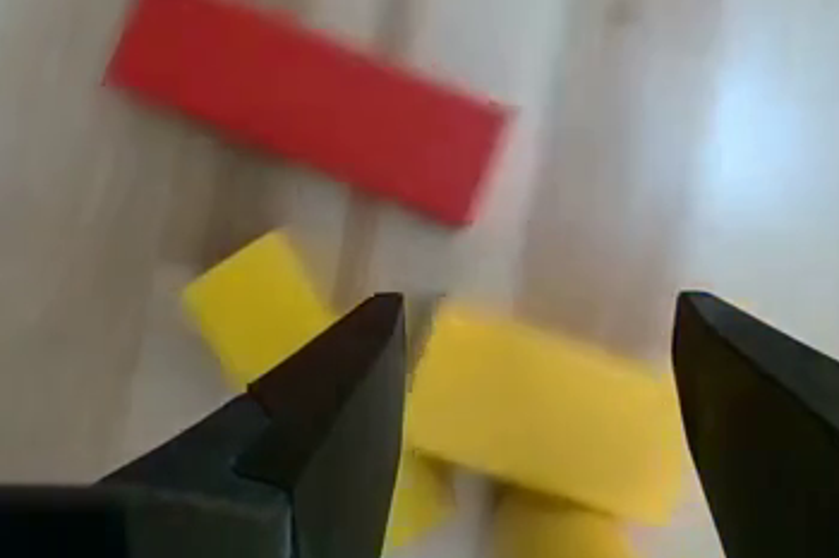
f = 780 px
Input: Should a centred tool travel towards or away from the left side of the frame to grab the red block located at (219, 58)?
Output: Towards.
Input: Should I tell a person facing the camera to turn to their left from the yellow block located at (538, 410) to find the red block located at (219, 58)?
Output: No.
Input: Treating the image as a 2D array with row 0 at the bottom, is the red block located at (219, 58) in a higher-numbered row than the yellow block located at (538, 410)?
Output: Yes.
